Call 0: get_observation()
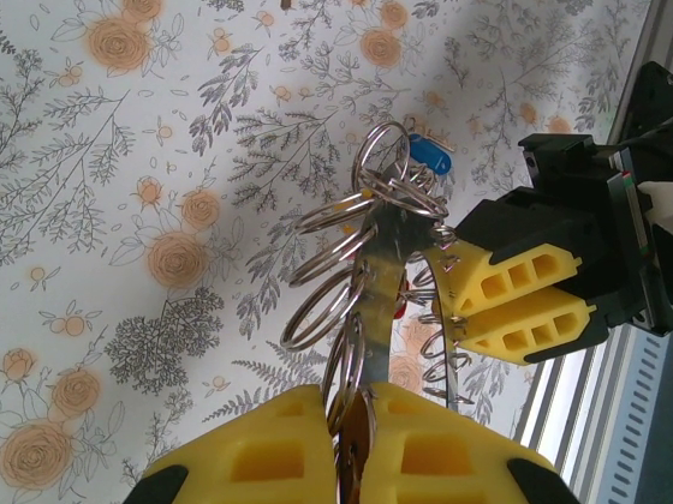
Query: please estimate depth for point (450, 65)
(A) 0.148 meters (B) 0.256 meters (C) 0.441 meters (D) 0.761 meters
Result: C
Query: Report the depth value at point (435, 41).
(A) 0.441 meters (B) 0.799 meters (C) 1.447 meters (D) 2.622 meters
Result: A
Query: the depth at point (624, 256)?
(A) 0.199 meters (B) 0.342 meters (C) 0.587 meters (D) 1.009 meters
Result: A
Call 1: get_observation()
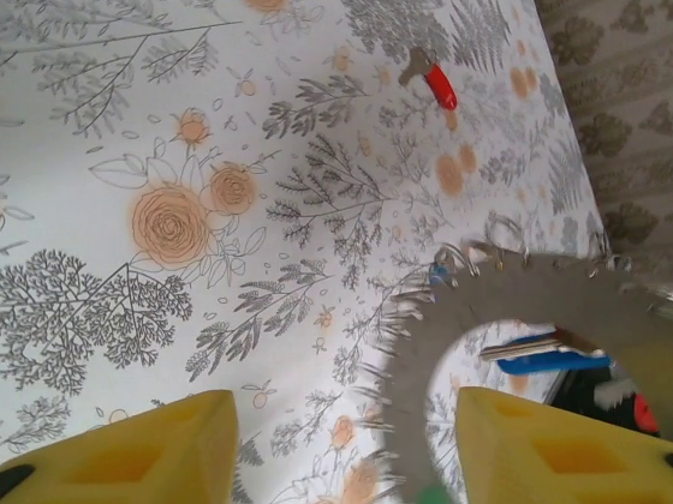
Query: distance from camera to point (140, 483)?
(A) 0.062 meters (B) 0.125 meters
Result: A
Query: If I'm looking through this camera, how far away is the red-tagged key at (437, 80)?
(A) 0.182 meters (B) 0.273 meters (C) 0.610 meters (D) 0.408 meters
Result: D
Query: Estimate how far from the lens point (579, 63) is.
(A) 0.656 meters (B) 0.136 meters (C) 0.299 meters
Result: A
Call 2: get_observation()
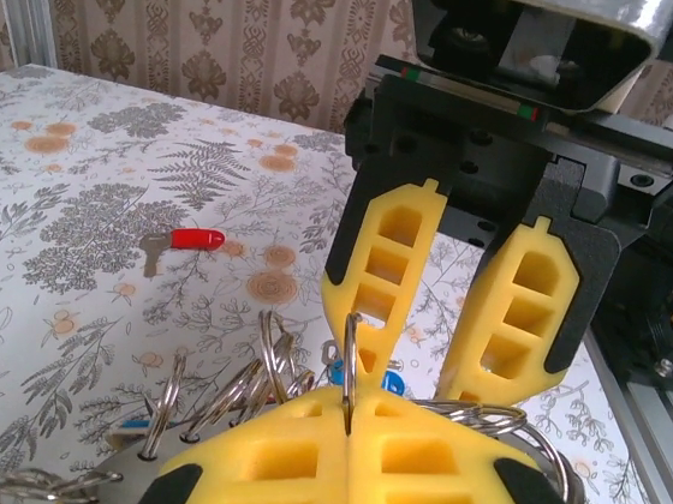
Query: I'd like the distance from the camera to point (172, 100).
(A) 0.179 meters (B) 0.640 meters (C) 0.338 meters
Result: B
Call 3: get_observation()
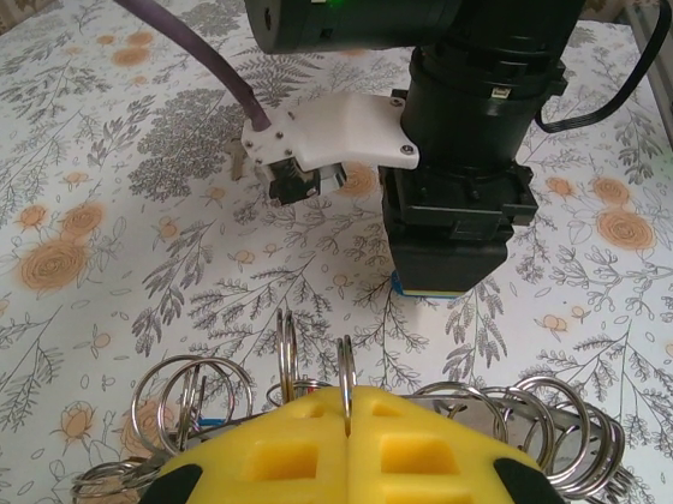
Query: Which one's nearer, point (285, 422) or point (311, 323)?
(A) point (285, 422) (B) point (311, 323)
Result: A
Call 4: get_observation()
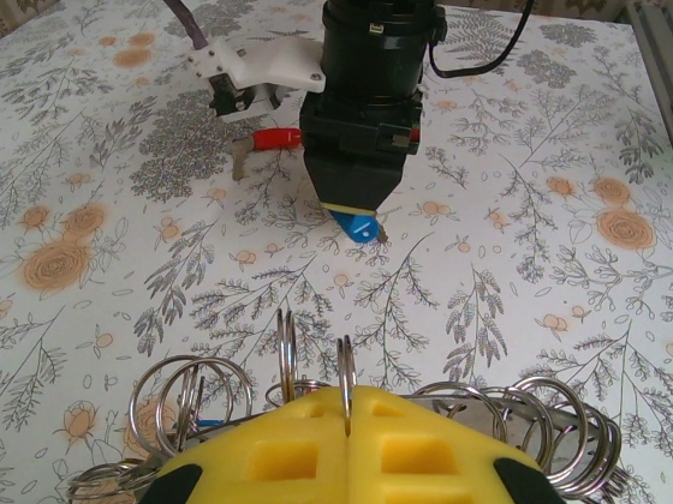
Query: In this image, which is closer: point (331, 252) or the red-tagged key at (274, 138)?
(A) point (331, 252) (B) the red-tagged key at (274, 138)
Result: A
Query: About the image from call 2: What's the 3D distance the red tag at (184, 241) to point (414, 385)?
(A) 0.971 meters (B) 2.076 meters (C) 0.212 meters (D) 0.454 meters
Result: C
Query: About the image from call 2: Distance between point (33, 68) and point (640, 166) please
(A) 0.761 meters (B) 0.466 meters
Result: A
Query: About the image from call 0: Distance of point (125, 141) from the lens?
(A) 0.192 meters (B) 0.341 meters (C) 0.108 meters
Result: B
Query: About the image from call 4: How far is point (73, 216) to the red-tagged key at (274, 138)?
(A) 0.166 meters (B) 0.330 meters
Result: A
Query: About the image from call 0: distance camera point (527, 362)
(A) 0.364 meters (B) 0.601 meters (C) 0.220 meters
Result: C
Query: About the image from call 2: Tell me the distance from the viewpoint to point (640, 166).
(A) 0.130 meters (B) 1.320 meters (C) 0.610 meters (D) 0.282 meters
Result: A
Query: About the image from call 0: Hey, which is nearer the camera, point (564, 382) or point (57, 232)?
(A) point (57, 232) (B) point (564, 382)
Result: A
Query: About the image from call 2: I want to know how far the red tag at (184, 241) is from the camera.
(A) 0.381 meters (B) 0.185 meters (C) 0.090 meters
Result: A
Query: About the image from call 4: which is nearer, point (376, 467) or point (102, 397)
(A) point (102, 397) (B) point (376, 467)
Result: B
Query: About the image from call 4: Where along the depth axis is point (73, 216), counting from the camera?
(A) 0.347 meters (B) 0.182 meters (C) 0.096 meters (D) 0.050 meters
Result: A
